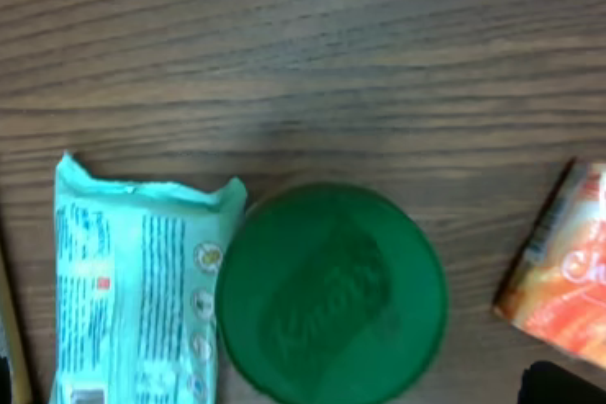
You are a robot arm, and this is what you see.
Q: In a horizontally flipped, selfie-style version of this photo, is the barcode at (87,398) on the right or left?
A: right
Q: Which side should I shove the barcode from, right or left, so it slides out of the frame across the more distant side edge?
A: left
